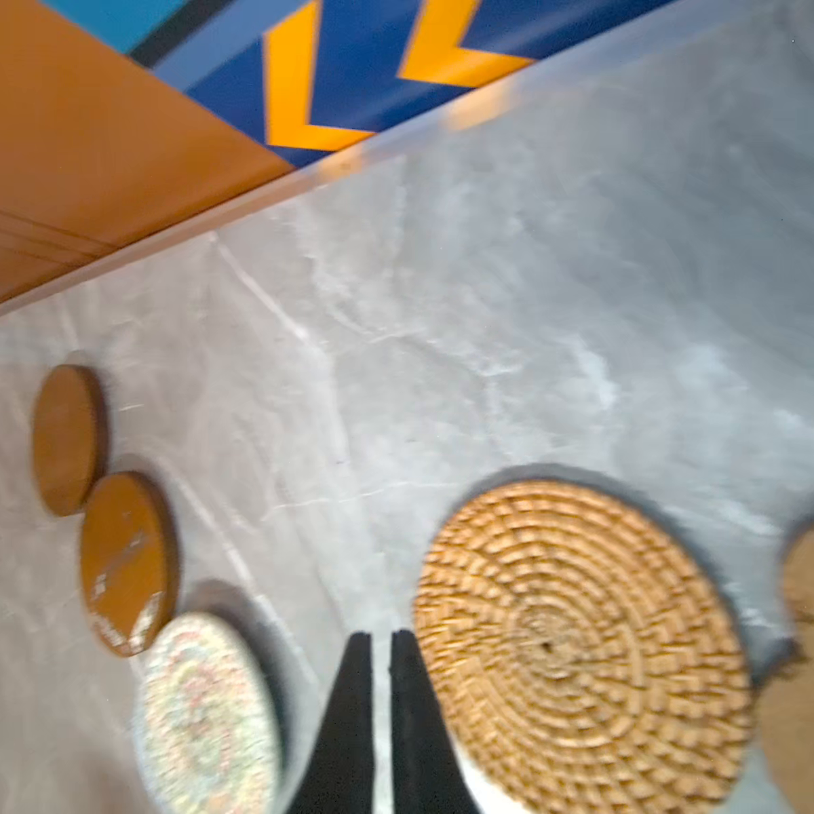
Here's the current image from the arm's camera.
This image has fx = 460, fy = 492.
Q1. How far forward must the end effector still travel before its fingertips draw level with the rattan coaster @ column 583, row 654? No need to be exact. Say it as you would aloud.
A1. Four centimetres

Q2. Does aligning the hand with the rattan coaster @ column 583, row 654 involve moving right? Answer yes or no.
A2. Yes

